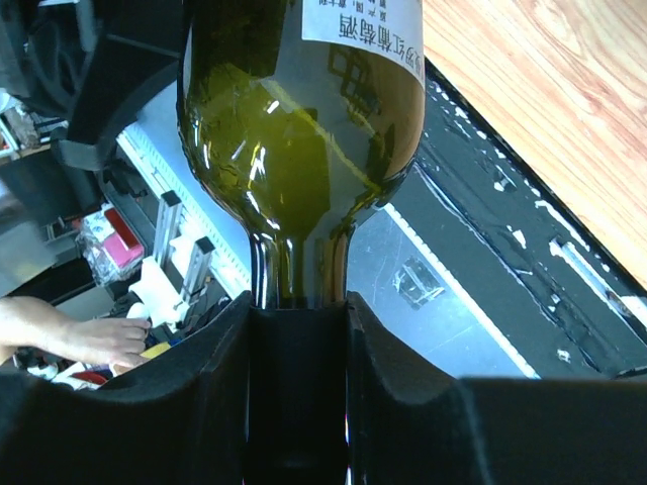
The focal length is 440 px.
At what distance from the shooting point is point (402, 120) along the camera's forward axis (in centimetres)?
11.1

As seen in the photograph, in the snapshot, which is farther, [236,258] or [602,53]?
[236,258]

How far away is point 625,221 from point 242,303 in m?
0.277

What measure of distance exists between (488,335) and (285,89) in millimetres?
370

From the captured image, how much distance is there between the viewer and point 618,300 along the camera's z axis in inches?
12.26

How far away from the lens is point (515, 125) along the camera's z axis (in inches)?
12.17

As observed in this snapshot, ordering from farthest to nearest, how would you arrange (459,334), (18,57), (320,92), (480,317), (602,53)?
(459,334), (480,317), (602,53), (18,57), (320,92)

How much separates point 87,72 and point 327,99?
0.312ft

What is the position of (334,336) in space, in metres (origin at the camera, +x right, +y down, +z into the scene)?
(0.003, 0.025, 0.114)

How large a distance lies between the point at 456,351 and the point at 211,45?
1.355ft

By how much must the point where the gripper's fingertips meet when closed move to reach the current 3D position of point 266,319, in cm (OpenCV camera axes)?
(-0.7, 0.1, -3.7)

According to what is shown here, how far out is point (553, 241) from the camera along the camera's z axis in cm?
32.6

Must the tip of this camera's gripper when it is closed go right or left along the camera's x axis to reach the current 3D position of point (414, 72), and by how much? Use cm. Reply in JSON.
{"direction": "right", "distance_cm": 3.2}

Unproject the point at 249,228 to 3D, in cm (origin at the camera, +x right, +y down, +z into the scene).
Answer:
(-2.0, -0.4, 11.6)

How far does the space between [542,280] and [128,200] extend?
341.4cm

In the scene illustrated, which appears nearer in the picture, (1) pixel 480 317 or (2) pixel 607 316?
(2) pixel 607 316

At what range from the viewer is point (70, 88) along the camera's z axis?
71.6 centimetres

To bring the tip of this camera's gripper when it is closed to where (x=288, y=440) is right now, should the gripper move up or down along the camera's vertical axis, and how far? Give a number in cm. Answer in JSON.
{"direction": "down", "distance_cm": 3.1}

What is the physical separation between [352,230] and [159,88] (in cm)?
9.9

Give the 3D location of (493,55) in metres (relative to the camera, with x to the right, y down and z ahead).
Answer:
(0.117, -0.129, 0.298)

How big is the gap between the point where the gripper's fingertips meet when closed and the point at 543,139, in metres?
0.236

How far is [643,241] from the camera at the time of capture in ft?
0.929

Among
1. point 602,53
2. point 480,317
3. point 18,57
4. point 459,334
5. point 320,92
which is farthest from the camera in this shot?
point 459,334

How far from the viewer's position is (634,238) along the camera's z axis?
28.6cm

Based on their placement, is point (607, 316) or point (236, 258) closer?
point (607, 316)

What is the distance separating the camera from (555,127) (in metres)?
0.290

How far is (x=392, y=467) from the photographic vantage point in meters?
0.061
